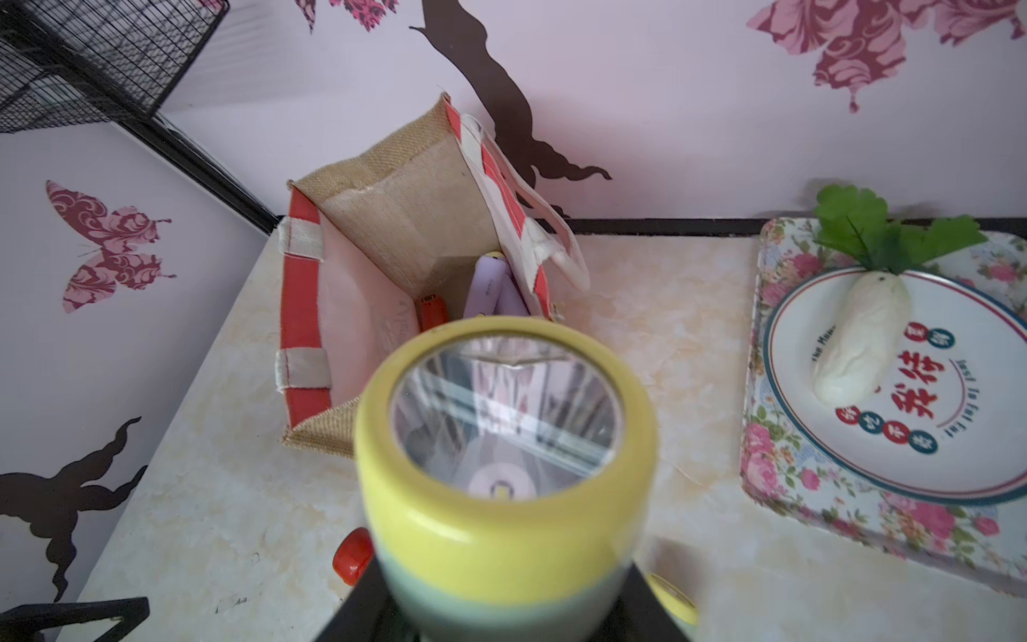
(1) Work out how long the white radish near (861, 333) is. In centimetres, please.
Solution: 12.4
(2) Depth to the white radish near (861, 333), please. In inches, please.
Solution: 12.4
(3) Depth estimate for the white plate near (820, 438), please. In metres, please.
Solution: 0.331
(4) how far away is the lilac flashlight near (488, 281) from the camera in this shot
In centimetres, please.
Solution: 44.6
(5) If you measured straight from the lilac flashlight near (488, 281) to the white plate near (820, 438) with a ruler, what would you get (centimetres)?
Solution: 36.1
